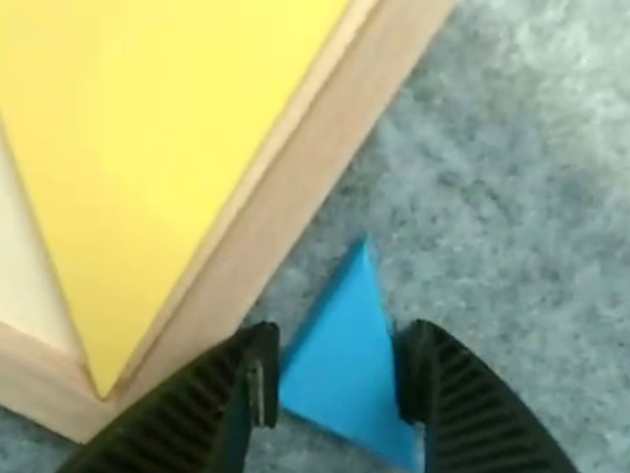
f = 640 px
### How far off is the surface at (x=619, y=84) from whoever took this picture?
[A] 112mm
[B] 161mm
A

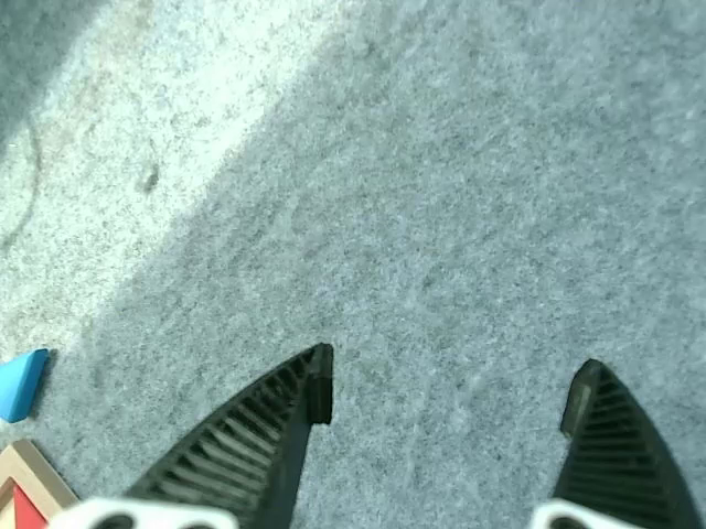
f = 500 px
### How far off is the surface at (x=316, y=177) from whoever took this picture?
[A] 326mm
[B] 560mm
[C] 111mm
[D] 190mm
D

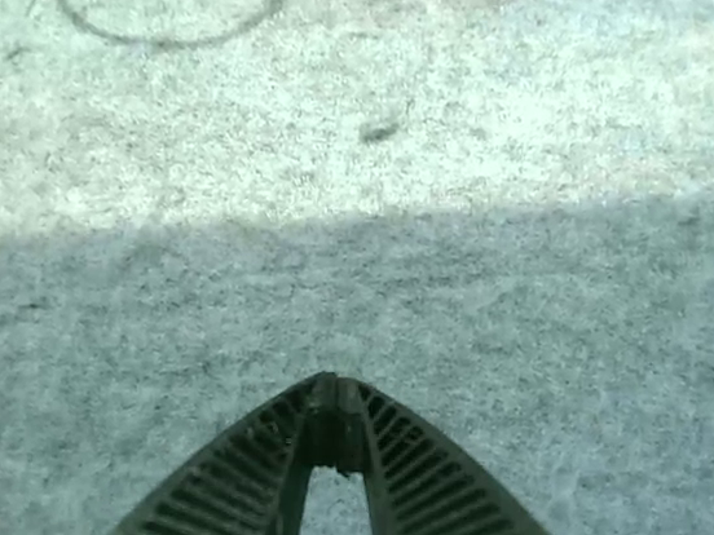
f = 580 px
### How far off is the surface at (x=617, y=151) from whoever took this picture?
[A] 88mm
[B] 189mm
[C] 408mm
B

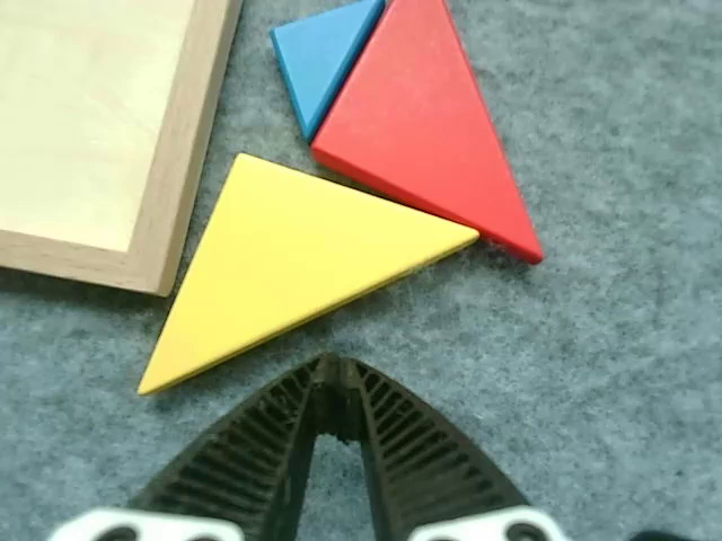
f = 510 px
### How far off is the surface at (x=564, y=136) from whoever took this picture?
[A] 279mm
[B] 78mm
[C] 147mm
C

